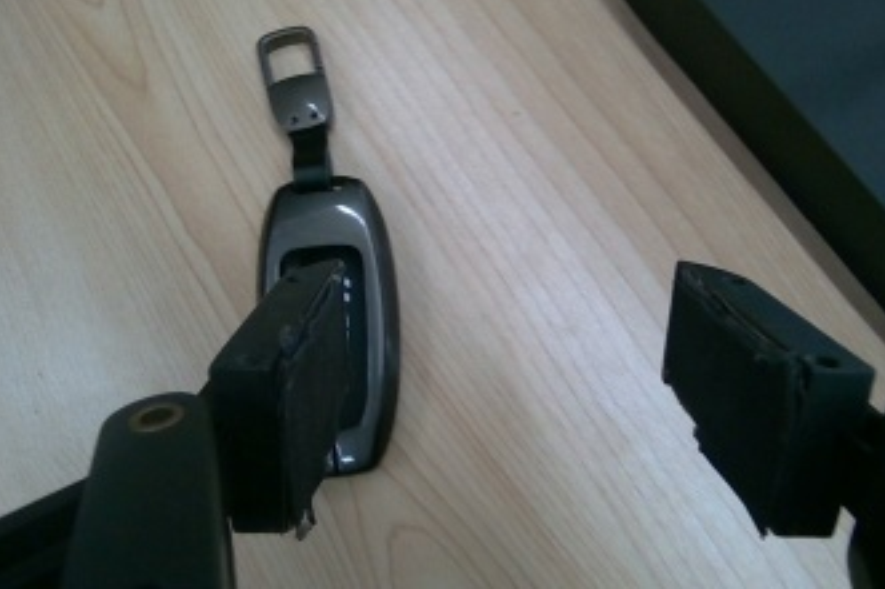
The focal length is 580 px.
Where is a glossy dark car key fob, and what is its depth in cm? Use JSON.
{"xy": [323, 225], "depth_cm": 17.1}
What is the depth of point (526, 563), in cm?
16.9
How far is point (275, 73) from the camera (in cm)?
20.5
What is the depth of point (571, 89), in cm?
20.5
